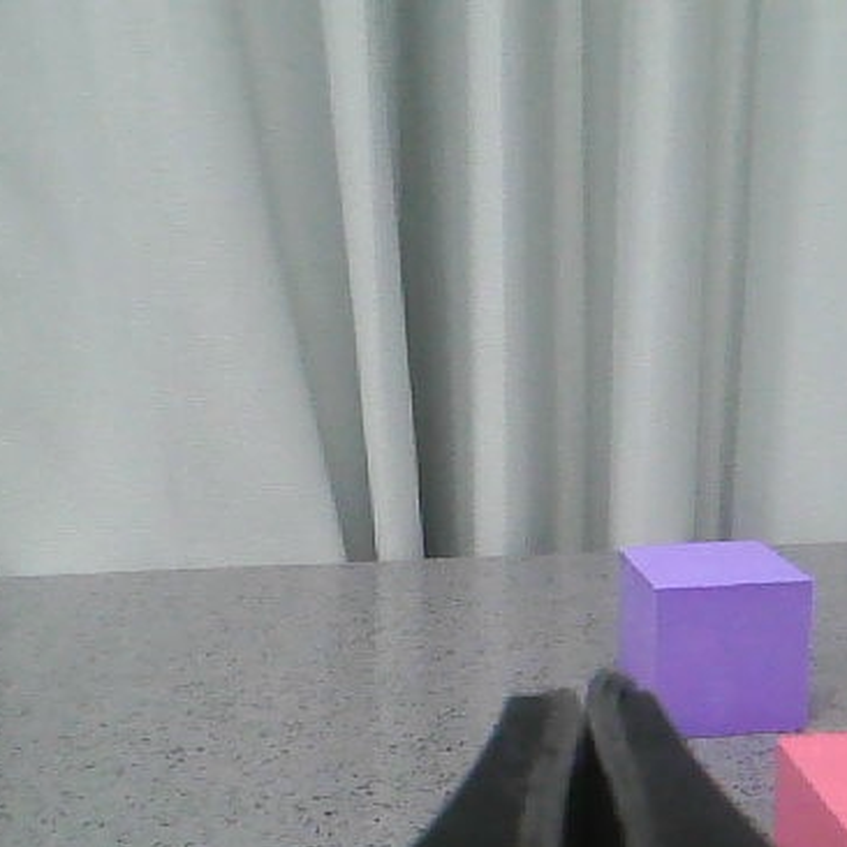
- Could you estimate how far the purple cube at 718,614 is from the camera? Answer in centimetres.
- 41.6 centimetres.
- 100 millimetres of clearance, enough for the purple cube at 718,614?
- Yes.
